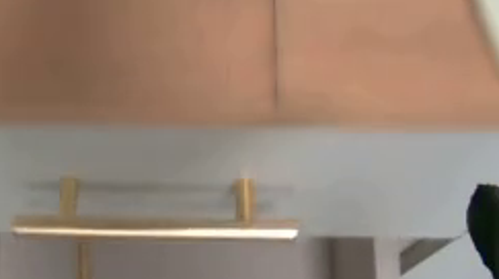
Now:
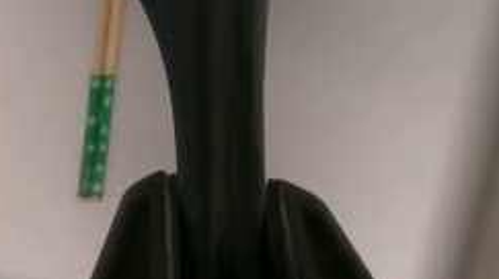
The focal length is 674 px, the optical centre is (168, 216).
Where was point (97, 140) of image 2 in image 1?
out of view
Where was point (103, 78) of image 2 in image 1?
out of view
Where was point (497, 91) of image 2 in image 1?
out of view
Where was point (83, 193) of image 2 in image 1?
out of view
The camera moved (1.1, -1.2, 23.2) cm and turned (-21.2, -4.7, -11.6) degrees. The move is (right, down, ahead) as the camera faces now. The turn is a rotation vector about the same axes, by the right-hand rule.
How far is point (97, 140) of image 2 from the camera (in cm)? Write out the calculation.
Match in image 1: out of view, so can't triangulate
Depth ≈ 39.5 cm
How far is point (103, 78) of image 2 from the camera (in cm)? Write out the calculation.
Match in image 1: out of view, so can't triangulate
Depth ≈ 39.1 cm
